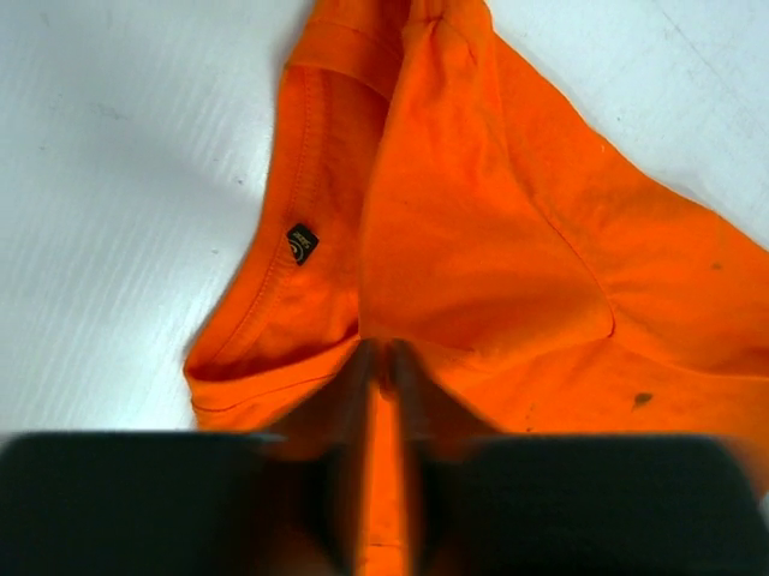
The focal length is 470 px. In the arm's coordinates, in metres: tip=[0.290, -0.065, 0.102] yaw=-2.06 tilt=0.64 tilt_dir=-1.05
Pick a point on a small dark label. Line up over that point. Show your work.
Small dark label: at (302, 244)
Where the gripper would land: (318, 272)
Error right in the image ≈ -0.008 m
Error up in the image ≈ 0.015 m
Image right, in the arm's axes = (cos(yaw), sin(yaw)) = (cos(-2.06), sin(-2.06)) = (-0.470, -0.883)
Image up, in the arm's axes = (-sin(yaw), cos(yaw)) = (0.883, -0.470)
Move = error right × image right + error up × image up = -0.008 × (-0.470, -0.883) + 0.015 × (0.883, -0.470) = (0.017, 0.000) m
New position = tip + move = (0.290, -0.065) + (0.017, 0.000) = (0.307, -0.065) m
Length of the move = √(0.017² + 0.000²) = 0.017 m
Lined up before moving (within 0.02 m)? 0.017 < 0.02, so yes
